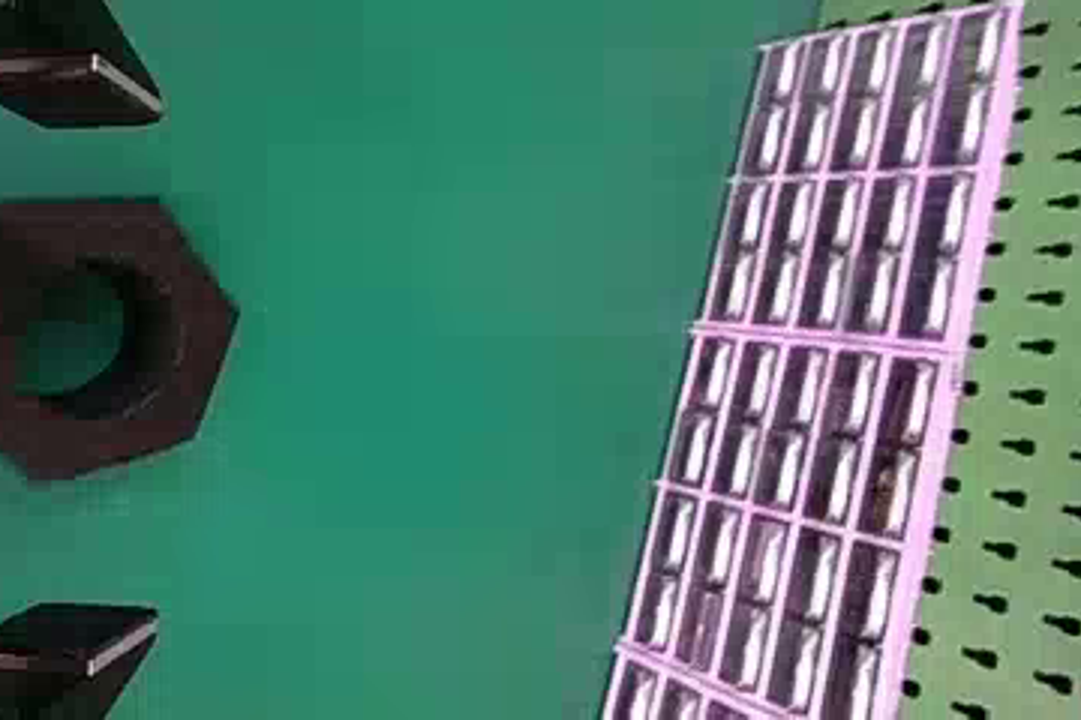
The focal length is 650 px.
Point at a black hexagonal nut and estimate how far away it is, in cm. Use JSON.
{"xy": [13, 247], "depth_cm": 18.2}
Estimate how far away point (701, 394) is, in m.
0.654
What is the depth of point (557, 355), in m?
0.494
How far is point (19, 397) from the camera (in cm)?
19.2
